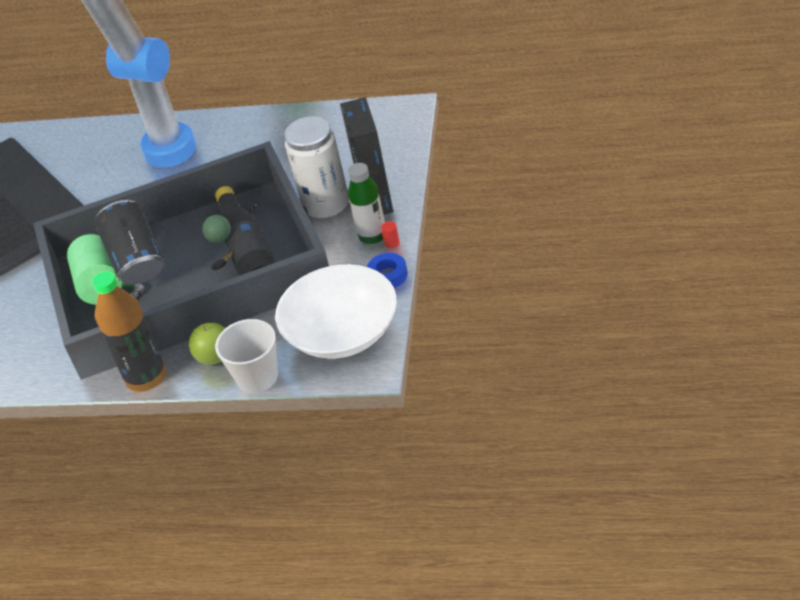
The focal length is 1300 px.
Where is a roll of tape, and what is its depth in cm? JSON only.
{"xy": [393, 263], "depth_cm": 197.4}
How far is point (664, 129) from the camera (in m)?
3.091
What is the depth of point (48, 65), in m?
3.706
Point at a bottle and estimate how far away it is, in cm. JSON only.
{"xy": [365, 204], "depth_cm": 197.3}
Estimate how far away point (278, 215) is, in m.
2.109
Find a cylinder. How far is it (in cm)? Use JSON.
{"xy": [390, 234], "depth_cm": 199.5}
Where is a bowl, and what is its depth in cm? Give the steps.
Location: (336, 311)
Edge pixels: (276, 311), (394, 311)
Span in the image = 394 - 276 = 118 px
True span ≈ 17.1 cm
Depth = focal length * true span / span in the image = 1300 * 17.1 / 118 = 188.4 cm
